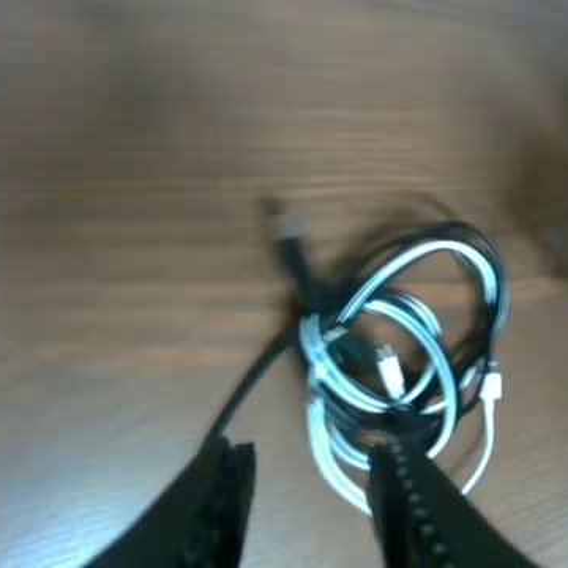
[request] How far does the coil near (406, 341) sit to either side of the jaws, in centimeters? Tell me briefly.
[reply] 5.1 cm right to line up with the coil near (406, 341).
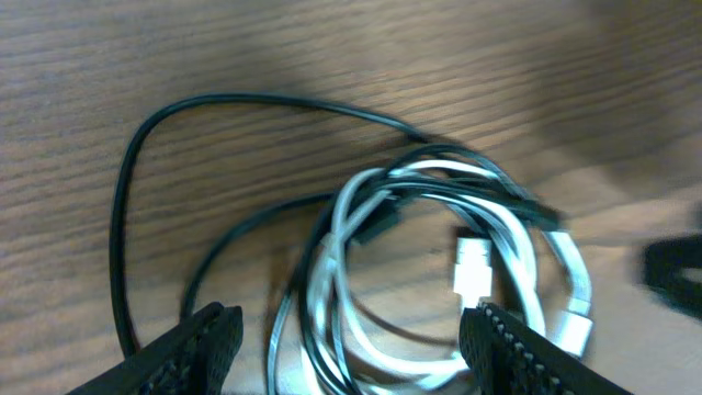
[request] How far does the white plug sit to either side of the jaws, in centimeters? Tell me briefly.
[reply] 5.7 cm right to line up with the white plug.
